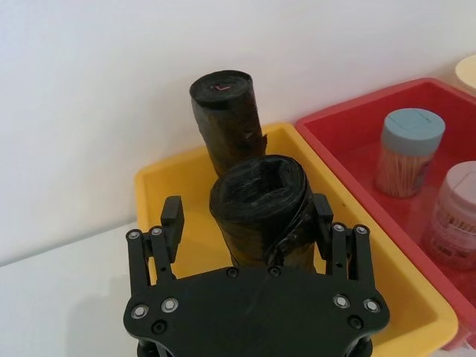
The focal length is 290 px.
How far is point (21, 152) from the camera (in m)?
0.27
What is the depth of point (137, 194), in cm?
28.6
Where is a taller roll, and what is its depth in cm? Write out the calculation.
Location: (224, 103)
Edge pixels: (198, 128), (257, 113)
Size in pixels = √((257 - 198)² + (128 - 113)²) = 61 px
True size ≈ 4.4 cm
Distance from the camera = focal length · true size / size in pixels = 290 · 4.4 / 61 = 20.9 cm
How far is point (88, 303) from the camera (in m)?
0.28
